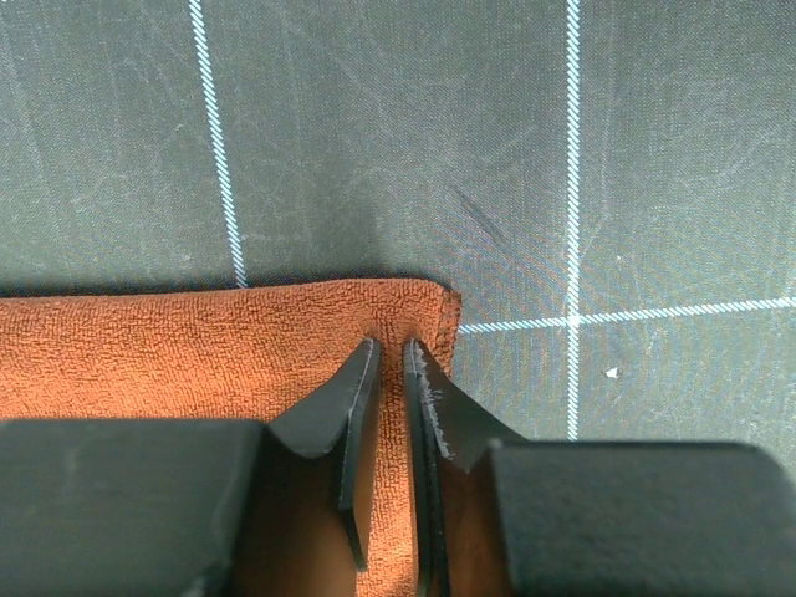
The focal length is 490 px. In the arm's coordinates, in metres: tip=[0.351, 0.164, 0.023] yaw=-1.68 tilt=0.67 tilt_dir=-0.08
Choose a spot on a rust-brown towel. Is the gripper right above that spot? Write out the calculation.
Rust-brown towel: at (228, 353)
Going straight down, the gripper lands at: (390, 356)
Offset right in the image ≈ -0.049 m
Offset up in the image ≈ 0.002 m
Image right, in the arm's axes = (cos(yaw), sin(yaw)) = (cos(-1.68), sin(-1.68)) = (-0.109, -0.994)
Image up, in the arm's axes = (-sin(yaw), cos(yaw)) = (0.994, -0.109)
Move = offset right × image right + offset up × image up = -0.049 × (-0.109, -0.994) + 0.002 × (0.994, -0.109) = (0.007, 0.048) m
Goal = tip + move = (0.351, 0.164) + (0.007, 0.048) = (0.358, 0.212) m
Distance to move = √(0.007² + 0.048²) = 0.049 m
Lined up (within 0.02 m)? 0.049 ≥ 0.02, so no
